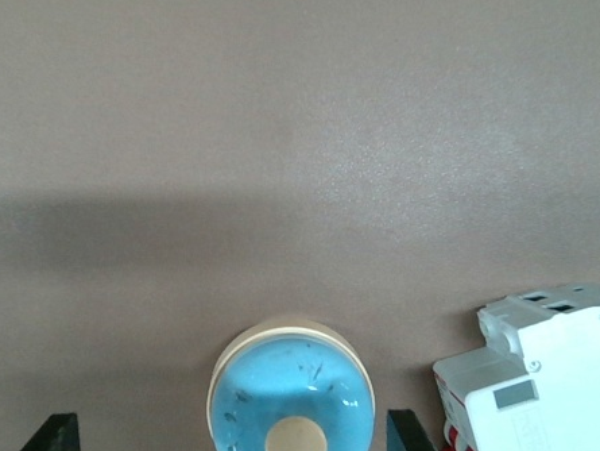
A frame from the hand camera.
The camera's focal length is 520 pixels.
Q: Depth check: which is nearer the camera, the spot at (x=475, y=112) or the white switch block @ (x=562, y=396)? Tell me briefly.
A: That's the white switch block @ (x=562, y=396).
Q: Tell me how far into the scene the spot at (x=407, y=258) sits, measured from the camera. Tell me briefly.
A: Approximately 8.1 in.
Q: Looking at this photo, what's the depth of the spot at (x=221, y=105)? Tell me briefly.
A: 7.8 in.
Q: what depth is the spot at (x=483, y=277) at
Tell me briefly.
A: Roughly 8.2 in.
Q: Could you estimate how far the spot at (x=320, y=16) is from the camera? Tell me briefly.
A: That's 7.8 in.
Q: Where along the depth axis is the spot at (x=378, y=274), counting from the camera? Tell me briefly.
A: Roughly 8.1 in from the viewpoint.
